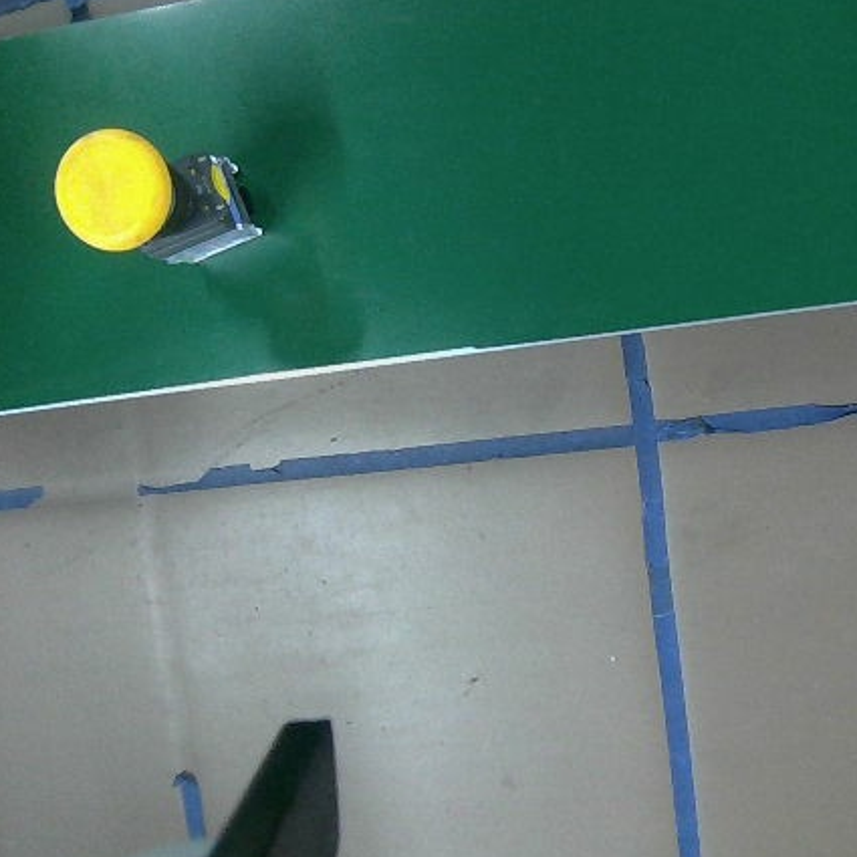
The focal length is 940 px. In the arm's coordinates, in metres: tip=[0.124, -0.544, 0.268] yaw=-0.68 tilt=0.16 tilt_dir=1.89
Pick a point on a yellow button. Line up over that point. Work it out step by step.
Yellow button: pixel (111, 176)
Spot straight below the gripper: (655, 508)
Gap right in the picture ≈ -0.166 m
Gap up in the picture ≈ 0.128 m
Picture right, in the arm's axes = (cos(yaw), sin(yaw)) = (cos(-0.68), sin(-0.68)) = (0.778, -0.629)
Picture up, in the arm's axes = (-sin(yaw), cos(yaw)) = (0.629, 0.778)
Move = gap right * picture right + gap up * picture up = -0.166 * (0.778, -0.629) + 0.128 * (0.629, 0.778) = (-0.049, 0.204) m
Goal = tip + move = (0.124, -0.544) + (-0.049, 0.204) = (0.075, -0.340) m
Distance to move = sqrt((-0.049)^2 + 0.204^2) = 0.210 m
Already lined up (within 0.02 m)? 0.210 >= 0.02, so no
